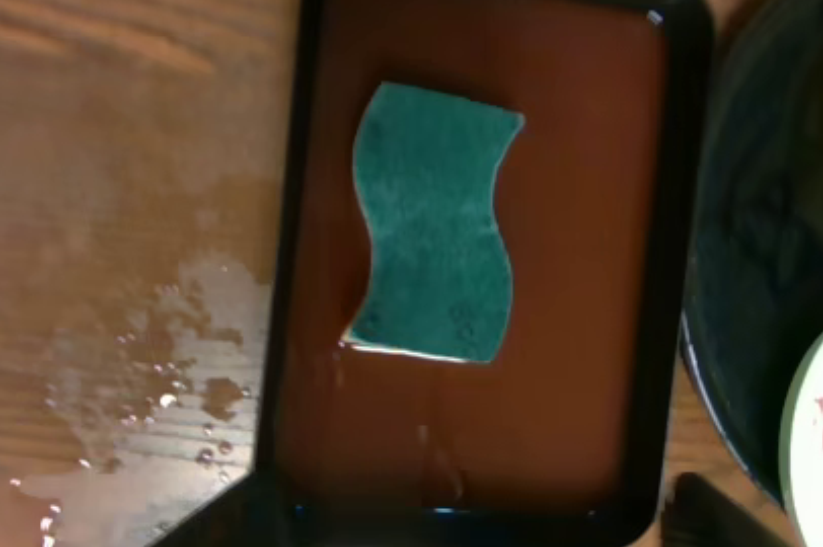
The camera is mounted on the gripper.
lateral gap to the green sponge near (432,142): left 2 cm
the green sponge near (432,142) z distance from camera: 29 cm
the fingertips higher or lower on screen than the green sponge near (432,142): lower
